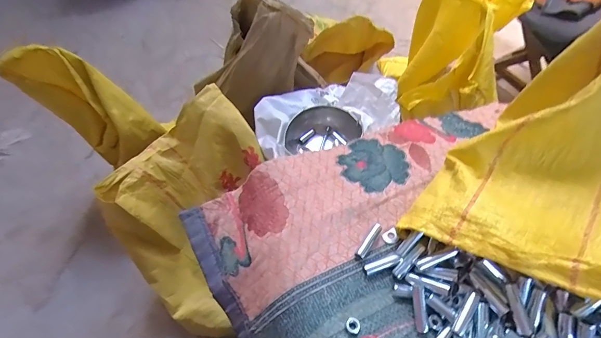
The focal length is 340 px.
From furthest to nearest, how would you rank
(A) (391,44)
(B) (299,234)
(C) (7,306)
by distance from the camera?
(A) (391,44) > (C) (7,306) > (B) (299,234)

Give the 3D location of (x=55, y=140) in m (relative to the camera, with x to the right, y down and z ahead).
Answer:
(-0.721, -0.083, 1.007)

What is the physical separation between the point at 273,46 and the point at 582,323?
688mm

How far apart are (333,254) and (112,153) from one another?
64.4 centimetres

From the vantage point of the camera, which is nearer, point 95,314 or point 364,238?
point 364,238

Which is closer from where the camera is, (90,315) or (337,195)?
(337,195)

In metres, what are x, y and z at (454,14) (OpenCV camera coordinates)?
(0.409, -0.411, 0.908)

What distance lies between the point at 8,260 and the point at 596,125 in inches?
42.07

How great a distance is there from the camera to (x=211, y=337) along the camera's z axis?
0.731m

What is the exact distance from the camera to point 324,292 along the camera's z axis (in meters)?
0.343

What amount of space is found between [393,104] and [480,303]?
442mm

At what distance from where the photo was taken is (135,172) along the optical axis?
2.175ft

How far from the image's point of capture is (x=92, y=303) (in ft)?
2.621

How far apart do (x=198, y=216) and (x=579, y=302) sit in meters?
0.389

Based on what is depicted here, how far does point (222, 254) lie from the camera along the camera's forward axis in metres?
0.400

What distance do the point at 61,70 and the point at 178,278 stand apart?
452 millimetres

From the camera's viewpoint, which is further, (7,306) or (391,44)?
(391,44)

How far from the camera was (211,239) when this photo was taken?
0.407 m

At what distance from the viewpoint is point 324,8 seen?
1.417 meters

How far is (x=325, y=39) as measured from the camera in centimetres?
99.6

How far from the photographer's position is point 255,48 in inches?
29.76

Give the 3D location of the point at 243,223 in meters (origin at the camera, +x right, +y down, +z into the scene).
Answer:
(-0.068, 0.065, 0.406)

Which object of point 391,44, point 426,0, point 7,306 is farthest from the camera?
point 391,44
